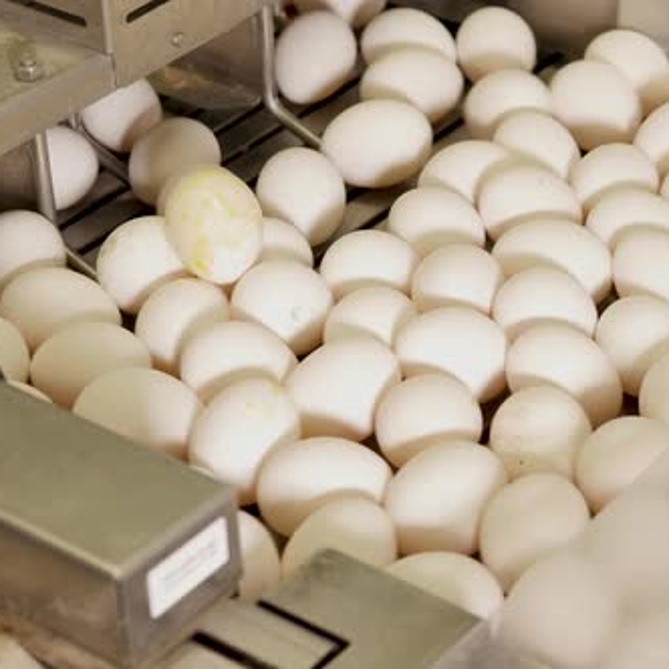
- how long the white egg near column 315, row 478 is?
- 5.9 centimetres
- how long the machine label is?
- 3.8 centimetres
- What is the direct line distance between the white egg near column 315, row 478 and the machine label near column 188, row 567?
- 25.3 centimetres
